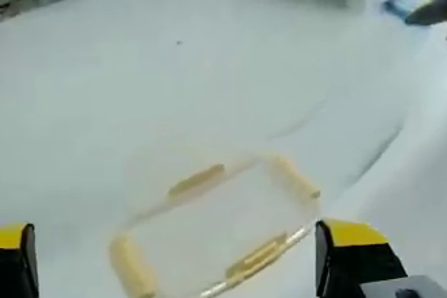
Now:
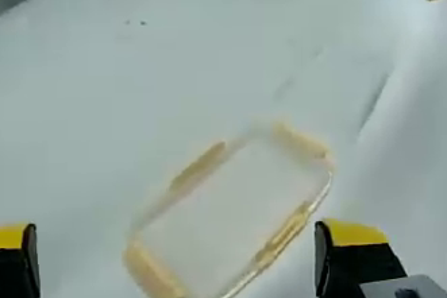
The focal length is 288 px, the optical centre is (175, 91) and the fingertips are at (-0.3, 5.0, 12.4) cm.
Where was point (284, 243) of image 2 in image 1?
[256, 267]
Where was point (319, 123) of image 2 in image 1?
[319, 164]
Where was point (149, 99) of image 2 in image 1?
[167, 113]
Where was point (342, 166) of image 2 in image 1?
[332, 208]
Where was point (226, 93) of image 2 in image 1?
[238, 121]
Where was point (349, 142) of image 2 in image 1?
[344, 187]
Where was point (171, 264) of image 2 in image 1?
[151, 262]
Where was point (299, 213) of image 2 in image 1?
[276, 242]
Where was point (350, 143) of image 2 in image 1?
[345, 188]
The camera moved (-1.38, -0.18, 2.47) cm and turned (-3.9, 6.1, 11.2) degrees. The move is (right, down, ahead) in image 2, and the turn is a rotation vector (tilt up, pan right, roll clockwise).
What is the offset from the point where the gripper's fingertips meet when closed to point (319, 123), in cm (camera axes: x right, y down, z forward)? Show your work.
Same point in image 1: (319, 164)
Lens distortion: too large to triangulate
Depth by eye ≈ 28.5 cm
Right of the camera ≈ 15.7 cm
Down from the camera ≈ 3.4 cm
Offset = (right, down, depth) − fingertips = (15.7, 3.4, 28.5) − (-0.3, 5.0, 12.4) = (16.0, -1.6, 16.1) cm
Would closing now pinch that exact spot? no
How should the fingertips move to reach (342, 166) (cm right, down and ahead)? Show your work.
Same point in image 1: (332, 208)
Lens distortion: too large to triangulate
Depth by eye ≈ 23.9 cm
Right of the camera ≈ 16.2 cm
Down from the camera ≈ 7.3 cm
Offset = (right, down, depth) − fingertips = (16.2, 7.3, 23.9) − (-0.3, 5.0, 12.4) = (16.5, 2.3, 11.5) cm
Would closing now pinch that exact spot? no
